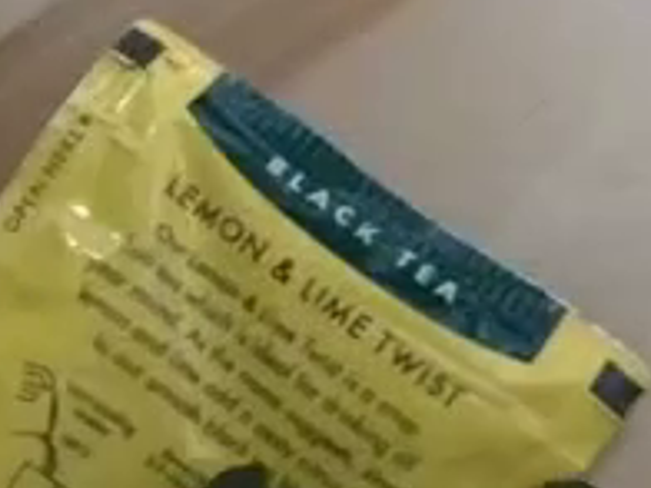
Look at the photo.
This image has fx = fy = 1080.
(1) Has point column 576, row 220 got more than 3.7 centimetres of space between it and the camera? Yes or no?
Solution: yes
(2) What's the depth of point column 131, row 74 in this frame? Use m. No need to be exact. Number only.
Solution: 0.09
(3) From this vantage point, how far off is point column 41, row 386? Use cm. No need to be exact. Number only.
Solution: 9
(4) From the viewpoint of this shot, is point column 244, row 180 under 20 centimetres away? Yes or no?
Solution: yes
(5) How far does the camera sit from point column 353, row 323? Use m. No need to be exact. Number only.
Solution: 0.09
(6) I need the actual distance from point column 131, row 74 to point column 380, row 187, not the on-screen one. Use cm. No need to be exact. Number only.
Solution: 2
